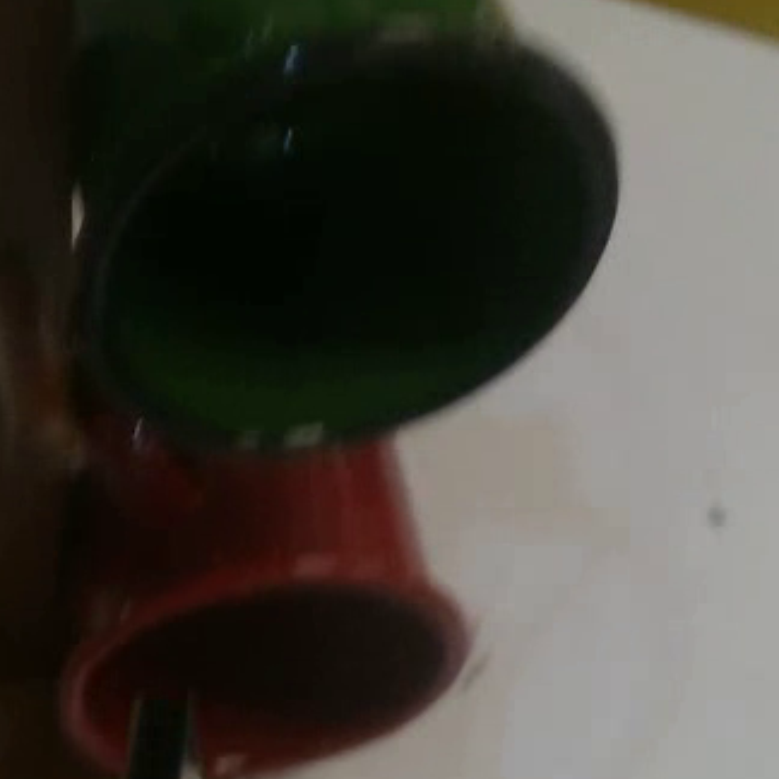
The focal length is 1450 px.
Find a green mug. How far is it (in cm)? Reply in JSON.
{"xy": [349, 193], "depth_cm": 26.5}
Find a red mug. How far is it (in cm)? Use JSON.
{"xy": [253, 587], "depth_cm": 29.8}
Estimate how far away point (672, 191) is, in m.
0.54
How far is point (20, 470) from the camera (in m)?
0.29
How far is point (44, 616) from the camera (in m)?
0.36
